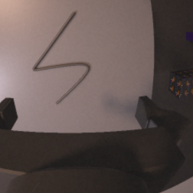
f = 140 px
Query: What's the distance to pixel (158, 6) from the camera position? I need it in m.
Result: Roughly 1.103 m.
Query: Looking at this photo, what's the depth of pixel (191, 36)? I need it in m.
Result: The depth is 1.209 m.
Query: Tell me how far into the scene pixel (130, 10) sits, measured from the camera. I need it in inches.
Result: 11.0 in, roughly.
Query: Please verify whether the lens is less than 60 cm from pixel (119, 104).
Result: yes
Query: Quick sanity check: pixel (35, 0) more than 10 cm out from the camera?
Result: yes
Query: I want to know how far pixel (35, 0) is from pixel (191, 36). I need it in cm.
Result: Approximately 160.0 cm.
